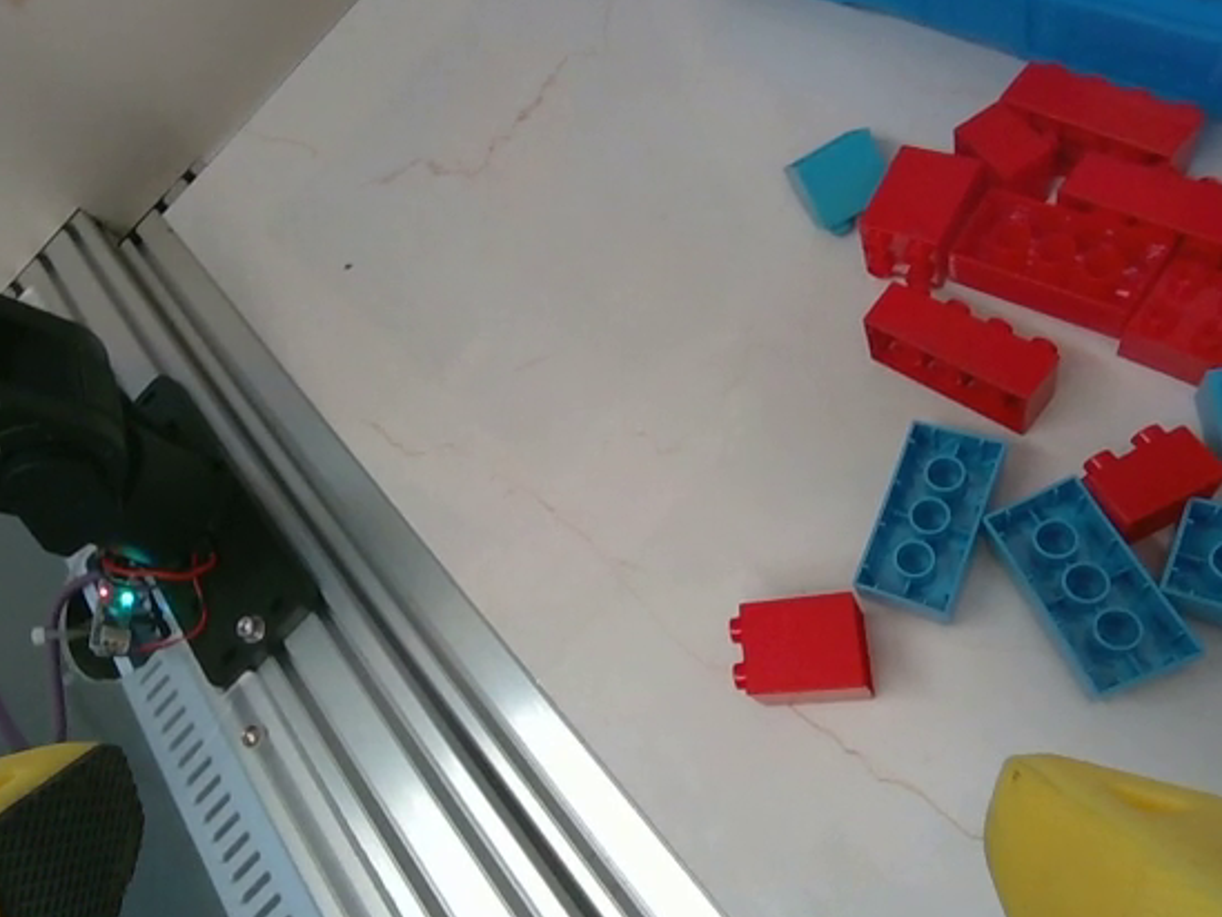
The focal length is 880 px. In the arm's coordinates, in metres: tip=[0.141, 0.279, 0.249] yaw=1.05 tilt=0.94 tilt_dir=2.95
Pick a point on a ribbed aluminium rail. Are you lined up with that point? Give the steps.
Ribbed aluminium rail: at (395, 702)
Going straight down, the gripper lands at: (838, 830)
Offset right in the image ~ -0.186 m
Offset up in the image ~ 0.053 m
Image right, in the arm's axes = (cos(yaw), sin(yaw)) = (cos(1.05), sin(1.05)) = (0.498, 0.867)
Image up, in the arm's axes = (-sin(yaw), cos(yaw)) = (-0.867, 0.498)
Move = offset right * image right + offset up * image up = -0.186 * (0.498, 0.867) + 0.053 * (-0.867, 0.498) = (-0.139, -0.135) m
Goal = tip + move = (0.141, 0.279) + (-0.139, -0.135) = (0.002, 0.144) m
Length of the move = sqrt((-0.139)**2 + (-0.135)**2) = 0.194 m
Lined up (within 0.02 m)? 0.194 >= 0.02, so no
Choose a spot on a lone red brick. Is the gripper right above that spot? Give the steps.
Lone red brick: at (802, 646)
Going straight down, the gripper lands at: (838, 830)
Offset right in the image ~ -0.001 m
Offset up in the image ~ 0.057 m
Image right, in the arm's axes = (cos(yaw), sin(yaw)) = (cos(1.05), sin(1.05)) = (0.498, 0.867)
Image up, in the arm's axes = (-sin(yaw), cos(yaw)) = (-0.867, 0.498)
Move = offset right * image right + offset up * image up = -0.001 * (0.498, 0.867) + 0.057 * (-0.867, 0.498) = (-0.050, 0.028) m
Goal = tip + move = (0.141, 0.279) + (-0.050, 0.028) = (0.091, 0.307) m
Length of the move = sqrt((-0.050)**2 + 0.028**2) = 0.057 m
Lined up (within 0.02 m)? 0.057 >= 0.02, so no
